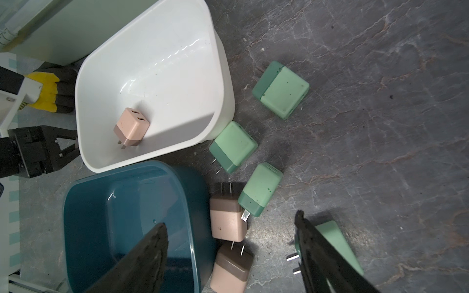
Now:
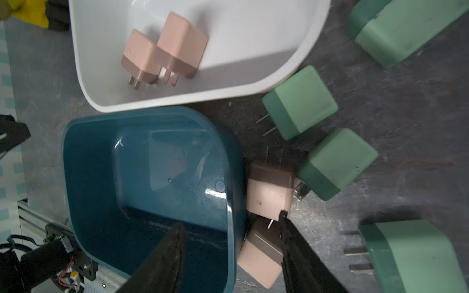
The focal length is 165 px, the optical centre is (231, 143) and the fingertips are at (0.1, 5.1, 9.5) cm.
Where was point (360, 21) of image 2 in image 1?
[257, 96]
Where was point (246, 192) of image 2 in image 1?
[210, 221]
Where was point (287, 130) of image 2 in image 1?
[228, 169]
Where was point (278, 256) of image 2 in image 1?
[239, 272]
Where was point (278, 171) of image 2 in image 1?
[228, 200]
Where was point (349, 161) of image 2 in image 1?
[264, 185]
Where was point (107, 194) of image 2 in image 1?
[100, 245]
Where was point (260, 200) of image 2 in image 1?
[220, 226]
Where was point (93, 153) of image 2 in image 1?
[89, 208]
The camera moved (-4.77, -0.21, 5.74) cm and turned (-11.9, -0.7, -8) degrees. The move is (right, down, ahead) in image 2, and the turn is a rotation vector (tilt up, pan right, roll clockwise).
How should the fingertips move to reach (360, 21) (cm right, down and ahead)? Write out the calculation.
Match in image 1: (257, 96)
Lens distortion: small
Without the rotation = (257, 96) rotated by (11.9, 0.7, 8) degrees = (271, 61)
Shift in x = 271 - 360 = -89 px
Pixels from centre = 271 - 231 = 40 px
Depth = (focal length * move right - pixels from centre * move ahead) / shift = (165 * (-4.77) - 40 * 5.74) / (-89) = (-787.05 - 229.6) / (-89) = -1016.65 / (-89) = 11.4 cm
Right of the camera ≈ 9.0 cm
Down from the camera ≈ -7.9 cm
From the fingertips = (right, down, depth) - fingertips = (9.0, -7.9, 11.4) - (0.1, 5.1, 9.5) = (8.9, -13.0, 1.9) cm
Between the fingers? no
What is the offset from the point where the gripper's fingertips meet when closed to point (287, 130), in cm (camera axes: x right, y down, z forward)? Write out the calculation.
Match in image 1: (228, 169)
Lens distortion: small
Without the rotation = (228, 169) rotated by (11.9, 0.7, 8) degrees = (229, 134)
Shift in x = 229 - 287 = -58 px
Pixels from centre = 229 - 231 = -2 px
Depth = (focal length * move right - pixels from centre * move ahead) / shift = (165 * (-4.77) - (-2) * 5.74) / (-58) = (-787.05 - (-11.48)) / (-58) = -775.57 / (-58) = 13.4 cm
Right of the camera ≈ 4.6 cm
Down from the camera ≈ -0.9 cm
From the fingertips = (right, down, depth) - fingertips = (4.6, -0.9, 13.4) - (0.1, 5.1, 9.5) = (4.5, -6.0, 3.9) cm
Between the fingers? no
